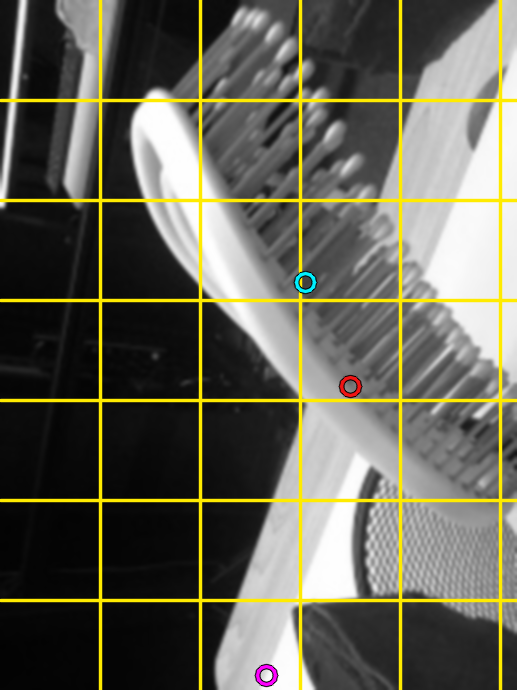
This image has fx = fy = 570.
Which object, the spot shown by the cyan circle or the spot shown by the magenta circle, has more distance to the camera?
spot shown by the magenta circle

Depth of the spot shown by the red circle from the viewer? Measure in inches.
3.5

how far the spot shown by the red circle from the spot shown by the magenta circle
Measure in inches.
16.7

